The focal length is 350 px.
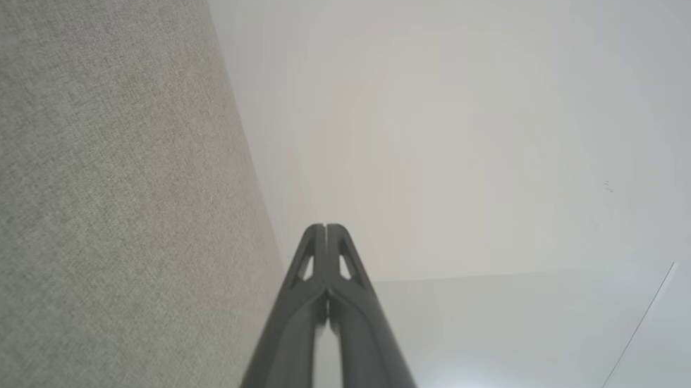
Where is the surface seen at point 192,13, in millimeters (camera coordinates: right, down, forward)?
(-137, -162, 293)

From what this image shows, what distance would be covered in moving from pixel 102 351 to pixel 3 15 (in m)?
0.160

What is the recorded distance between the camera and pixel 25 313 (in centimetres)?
13.3

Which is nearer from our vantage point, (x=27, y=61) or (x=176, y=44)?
(x=27, y=61)

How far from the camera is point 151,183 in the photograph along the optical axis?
0.211 metres

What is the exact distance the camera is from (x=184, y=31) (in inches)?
10.65

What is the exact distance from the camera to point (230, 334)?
30.7 cm

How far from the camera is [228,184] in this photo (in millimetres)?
331

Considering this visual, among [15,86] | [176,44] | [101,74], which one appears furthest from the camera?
[176,44]

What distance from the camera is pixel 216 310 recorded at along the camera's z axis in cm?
28.6

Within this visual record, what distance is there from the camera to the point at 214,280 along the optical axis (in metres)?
0.284

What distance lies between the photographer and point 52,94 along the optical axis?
0.473 feet

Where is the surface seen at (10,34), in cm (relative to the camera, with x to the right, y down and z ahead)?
(-13.5, -6.4, 12.5)

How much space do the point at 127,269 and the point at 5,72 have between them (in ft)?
0.367

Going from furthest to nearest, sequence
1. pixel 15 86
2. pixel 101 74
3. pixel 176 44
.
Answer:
pixel 176 44 > pixel 101 74 > pixel 15 86

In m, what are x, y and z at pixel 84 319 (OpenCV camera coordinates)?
(-0.126, 0.061, 0.161)

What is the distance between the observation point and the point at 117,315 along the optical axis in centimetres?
18.0

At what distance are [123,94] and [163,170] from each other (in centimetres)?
5.6

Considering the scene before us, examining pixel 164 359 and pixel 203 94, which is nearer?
pixel 164 359

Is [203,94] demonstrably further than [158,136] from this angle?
Yes

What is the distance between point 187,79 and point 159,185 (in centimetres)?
10.1

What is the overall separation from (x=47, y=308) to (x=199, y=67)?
22.1 centimetres

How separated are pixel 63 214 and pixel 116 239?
35 millimetres
